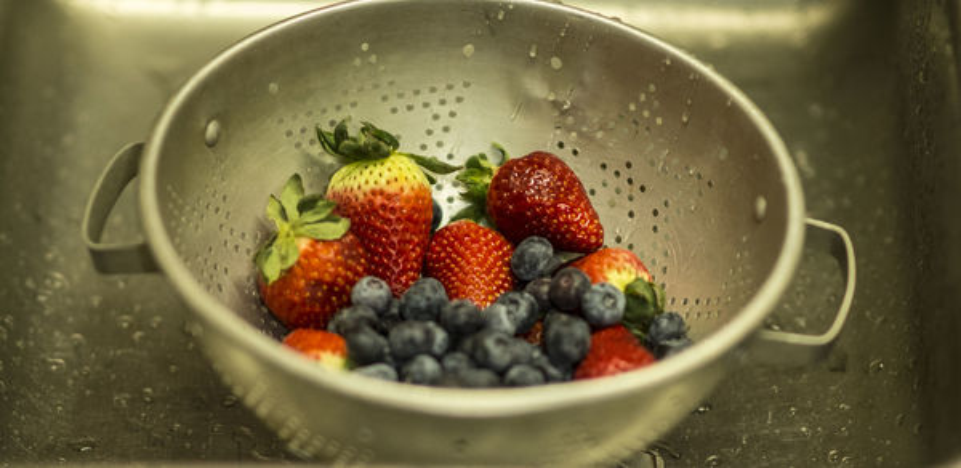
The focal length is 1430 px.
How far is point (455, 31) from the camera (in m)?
0.457
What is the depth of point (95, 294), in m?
0.509
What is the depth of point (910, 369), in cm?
48.6
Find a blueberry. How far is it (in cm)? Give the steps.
Position in the image: (417, 340)
Endpoints: (388, 342), (447, 337)
Span in pixels = sqrt((447 - 388)^2 + (342 - 337)^2) = 59 px
True span: about 1.6 cm
Distance = focal length * true span / span in pixels = 1430 * 1.6 / 59 = 38.8 cm
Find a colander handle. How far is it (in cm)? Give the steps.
Position in the image: (825, 340)
Endpoints: (787, 363), (846, 231)
Span in pixels = sqrt((846 - 787)^2 + (363 - 231)^2) = 145 px
True span: about 3.8 cm
Distance = focal length * true span / span in pixels = 1430 * 3.8 / 145 = 37.5 cm
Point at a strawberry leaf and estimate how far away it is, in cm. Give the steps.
Position in the image: (643, 305)
Endpoints: (636, 335), (647, 281)
Span in pixels = sqrt((647 - 636)^2 + (335 - 281)^2) = 55 px
True span: about 1.6 cm
Distance = focal length * true span / span in pixels = 1430 * 1.6 / 55 = 41.6 cm
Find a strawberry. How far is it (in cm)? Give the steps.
Position in the image: (383, 199)
Endpoints: (345, 121), (414, 281)
Span in pixels = sqrt((414 - 345)^2 + (281 - 121)^2) = 174 px
True span: about 5.4 cm
Distance = focal length * true span / span in pixels = 1430 * 5.4 / 174 = 44.4 cm
